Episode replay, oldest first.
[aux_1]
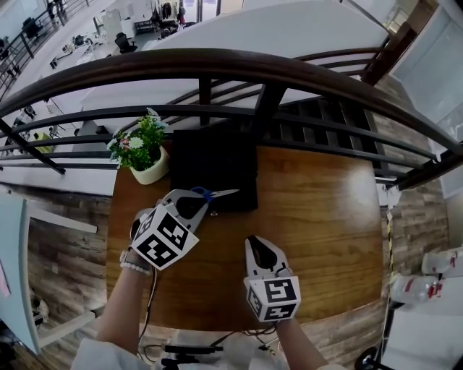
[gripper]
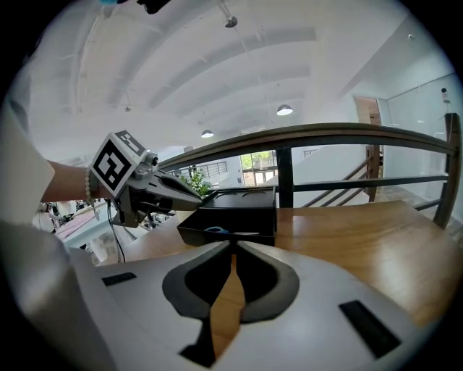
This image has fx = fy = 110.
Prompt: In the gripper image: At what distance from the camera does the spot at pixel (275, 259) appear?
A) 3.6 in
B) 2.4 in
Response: B) 2.4 in

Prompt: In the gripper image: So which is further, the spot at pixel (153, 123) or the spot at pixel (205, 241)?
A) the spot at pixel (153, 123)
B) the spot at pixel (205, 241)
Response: A) the spot at pixel (153, 123)

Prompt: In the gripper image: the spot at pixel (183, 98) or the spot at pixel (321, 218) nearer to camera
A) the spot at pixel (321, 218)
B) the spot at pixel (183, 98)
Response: A) the spot at pixel (321, 218)

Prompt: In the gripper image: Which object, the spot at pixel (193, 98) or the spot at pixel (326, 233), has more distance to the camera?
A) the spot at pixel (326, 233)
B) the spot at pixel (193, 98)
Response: B) the spot at pixel (193, 98)

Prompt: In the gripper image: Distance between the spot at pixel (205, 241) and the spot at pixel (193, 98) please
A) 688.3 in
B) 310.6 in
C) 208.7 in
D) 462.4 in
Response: C) 208.7 in

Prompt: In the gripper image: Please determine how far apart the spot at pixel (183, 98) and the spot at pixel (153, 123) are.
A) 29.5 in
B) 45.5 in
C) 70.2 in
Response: C) 70.2 in

